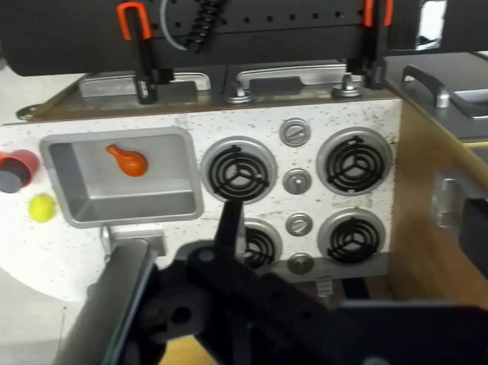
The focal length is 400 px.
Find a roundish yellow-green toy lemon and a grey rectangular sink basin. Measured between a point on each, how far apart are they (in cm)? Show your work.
Roundish yellow-green toy lemon: at (42, 208), depth: about 67.9 cm
Grey rectangular sink basin: at (166, 174), depth: about 77.5 cm
Offset across the image: about 18.9 cm
Depth offset = 77.5 - 67.9 = 9.6 cm
Distance = sqrt(offset across the image^2 + depth offset^2) = sqrt(18.9^2 + 9.6^2) = 21.2 cm
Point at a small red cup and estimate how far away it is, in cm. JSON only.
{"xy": [31, 164], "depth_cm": 64.9}
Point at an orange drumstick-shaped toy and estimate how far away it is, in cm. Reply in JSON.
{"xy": [130, 164], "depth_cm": 73.7}
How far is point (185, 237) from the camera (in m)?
0.759
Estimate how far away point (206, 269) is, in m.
0.107
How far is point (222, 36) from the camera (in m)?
0.461
